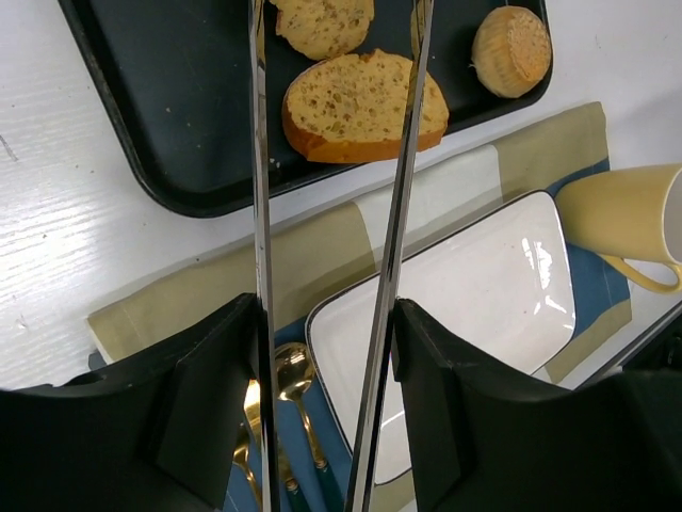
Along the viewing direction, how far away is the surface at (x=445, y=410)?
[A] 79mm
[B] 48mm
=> A
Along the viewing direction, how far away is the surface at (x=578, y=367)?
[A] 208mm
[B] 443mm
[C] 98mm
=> B
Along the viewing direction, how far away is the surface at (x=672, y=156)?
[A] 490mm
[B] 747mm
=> A
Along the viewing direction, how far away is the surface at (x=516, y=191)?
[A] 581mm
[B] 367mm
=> B
